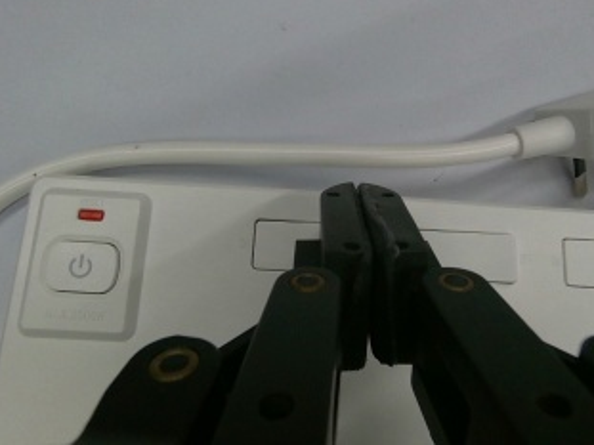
How wide is the power button, for grasping purposes? (Unit: mm) Answer: The power button: about 13 mm.
What does the power button measure lengthwise? (Unit: mm) Answer: 18 mm, roughly.
how far away is the small red indicator near (88,214) from the power strip near (155,258)
(Unit: mm) Answer: About 21 mm, straight-line.
What depth would a depth sensor at the camera report for the small red indicator? (Unit: mm) Answer: Looks like 111 mm.
